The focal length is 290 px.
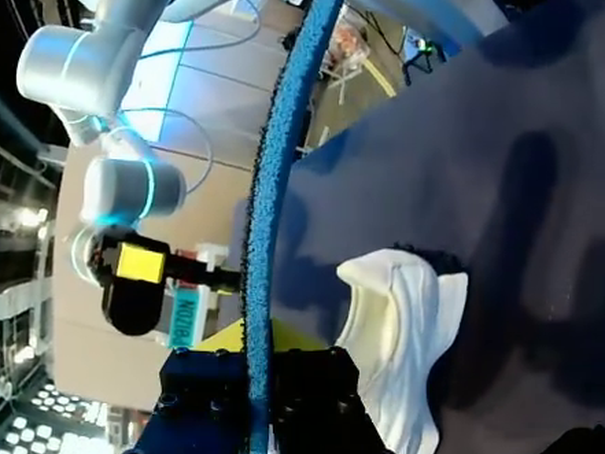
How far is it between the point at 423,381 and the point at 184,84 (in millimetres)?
2494

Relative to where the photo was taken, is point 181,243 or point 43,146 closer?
point 181,243

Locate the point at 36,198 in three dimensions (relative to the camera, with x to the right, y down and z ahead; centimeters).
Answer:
(-561.8, -53.0, 422.6)

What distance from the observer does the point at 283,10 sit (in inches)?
85.36

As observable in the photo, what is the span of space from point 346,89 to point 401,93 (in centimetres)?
182.5

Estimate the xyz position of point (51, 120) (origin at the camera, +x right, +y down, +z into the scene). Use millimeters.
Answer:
(-5239, -2239, 4102)

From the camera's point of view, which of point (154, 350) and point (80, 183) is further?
point (154, 350)

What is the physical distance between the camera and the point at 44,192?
4.45 meters

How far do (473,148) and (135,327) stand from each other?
414 mm

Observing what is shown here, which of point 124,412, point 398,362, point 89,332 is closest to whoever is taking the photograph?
point 398,362

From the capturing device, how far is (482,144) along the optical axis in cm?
25.5

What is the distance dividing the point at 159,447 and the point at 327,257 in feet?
1.47

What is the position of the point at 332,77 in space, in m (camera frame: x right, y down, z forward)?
(0.288, -1.245, 2.209)

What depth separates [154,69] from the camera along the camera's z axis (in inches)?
57.91

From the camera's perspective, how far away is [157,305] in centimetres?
28.9

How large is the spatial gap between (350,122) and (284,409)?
1.99 meters

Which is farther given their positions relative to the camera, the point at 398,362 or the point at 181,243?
the point at 181,243

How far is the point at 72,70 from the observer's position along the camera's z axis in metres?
0.25

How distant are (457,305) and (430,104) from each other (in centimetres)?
24.4

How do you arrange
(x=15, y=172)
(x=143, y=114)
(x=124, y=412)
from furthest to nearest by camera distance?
(x=15, y=172), (x=124, y=412), (x=143, y=114)

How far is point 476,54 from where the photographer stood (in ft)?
0.83

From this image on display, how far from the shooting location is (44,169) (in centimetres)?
427.9

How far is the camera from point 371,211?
1.342 feet
